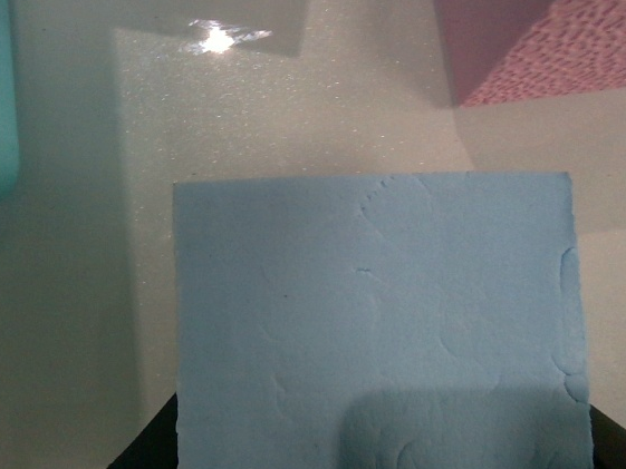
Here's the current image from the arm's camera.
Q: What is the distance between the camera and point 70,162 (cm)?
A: About 13.4 cm from the camera.
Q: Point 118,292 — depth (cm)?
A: I'd estimate 13.0 cm.
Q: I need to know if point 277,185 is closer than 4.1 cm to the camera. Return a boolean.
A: false
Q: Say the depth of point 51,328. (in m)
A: About 0.129 m.
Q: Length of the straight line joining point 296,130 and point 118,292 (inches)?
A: I get 2.8 in.
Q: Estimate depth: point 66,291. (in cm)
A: About 13.0 cm from the camera.
